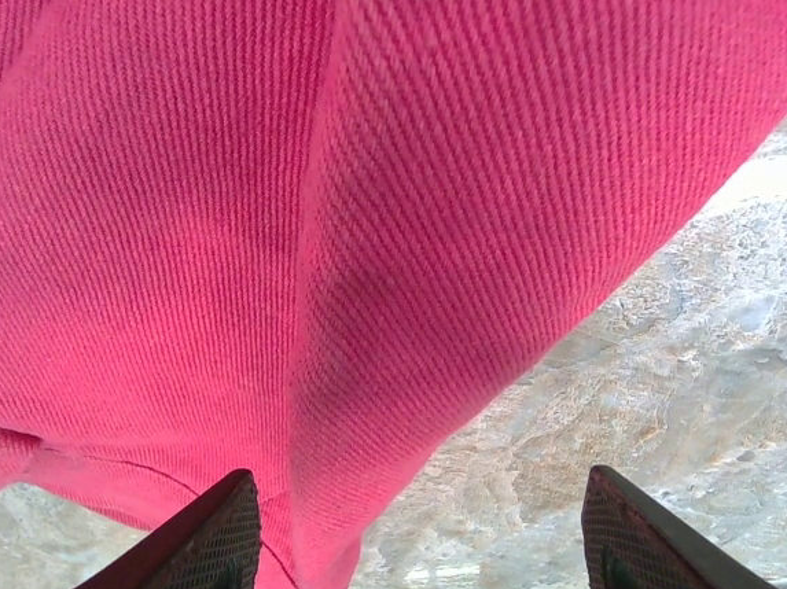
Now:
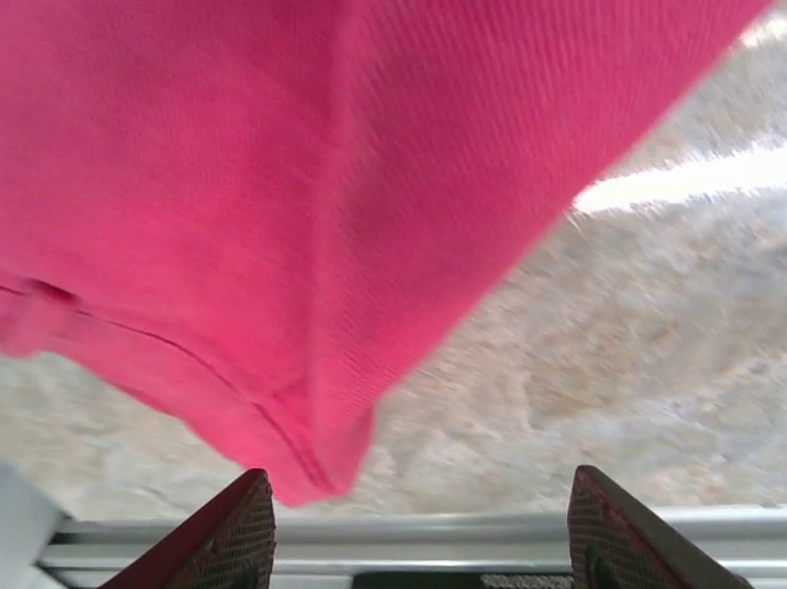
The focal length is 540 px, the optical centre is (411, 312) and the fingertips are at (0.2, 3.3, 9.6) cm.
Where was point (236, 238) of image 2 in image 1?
[208, 371]
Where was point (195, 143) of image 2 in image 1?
[161, 293]
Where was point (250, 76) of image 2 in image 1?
[212, 230]
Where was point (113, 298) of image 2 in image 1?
[82, 435]
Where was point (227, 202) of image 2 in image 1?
[195, 340]
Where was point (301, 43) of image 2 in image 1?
[263, 201]
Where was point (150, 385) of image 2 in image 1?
[125, 505]
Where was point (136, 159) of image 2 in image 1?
[101, 313]
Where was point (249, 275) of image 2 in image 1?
[223, 401]
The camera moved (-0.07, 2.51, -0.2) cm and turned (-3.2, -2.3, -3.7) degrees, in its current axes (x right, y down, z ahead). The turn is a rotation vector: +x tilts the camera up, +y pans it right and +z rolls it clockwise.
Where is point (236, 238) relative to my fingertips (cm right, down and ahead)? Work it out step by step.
In image 1: (208, 371)
Lens distortion: small
With the camera's turn undone = (208, 371) rotated by (3.2, 2.3, 3.7) degrees = (231, 328)
Shift in y = 328 - 238 = 90 px
Pixels from centre = 328 - 312 = 16 px
Depth = (focal length * move down - pixels from centre * move ahead) / shift = (540 * 2.51 - 16 * (-0.2)) / 90 = (1355.4 - (-3.2)) / 90 = 1358.6 / 90 = 15.1 cm
Right of the camera = (x - centre x) * depth / focal length = (236 - 411) * 15.1 / 540 = -4.9 cm
Down from the camera = (y - centre y) * depth / focal length = (238 - 312) * 15.1 / 540 = -2.1 cm
Offset = (right, down, depth) - fingertips = (-4.9, -2.1, 15.1) - (0.2, 3.3, 9.6) = (-5.1, -5.4, 5.5) cm
Is that point where the fingertips would close? no
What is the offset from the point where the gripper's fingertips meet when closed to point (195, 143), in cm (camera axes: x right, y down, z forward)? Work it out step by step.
In image 1: (161, 293)
Lens distortion: small
With the camera's turn undone = (161, 293) rotated by (3.2, 2.3, 3.7) degrees = (189, 248)
Shift in y = 248 - 143 = 105 px
Pixels from centre = 248 - 312 = -64 px
Depth = (focal length * move down - pixels from centre * move ahead) / shift = (540 * 2.51 - (-64) * (-0.2)) / 105 = (1355.4 - 12.8) / 105 = 1342.6 / 105 = 12.8 cm
Right of the camera = (x - centre x) * depth / focal length = (195 - 411) * 12.8 / 540 = -5.1 cm
Down from the camera = (y - centre y) * depth / focal length = (143 - 312) * 12.8 / 540 = -4.0 cm
Offset = (right, down, depth) - fingertips = (-5.1, -4.0, 12.8) - (0.2, 3.3, 9.6) = (-5.3, -7.3, 3.2) cm
Is that point where the fingertips would close? no
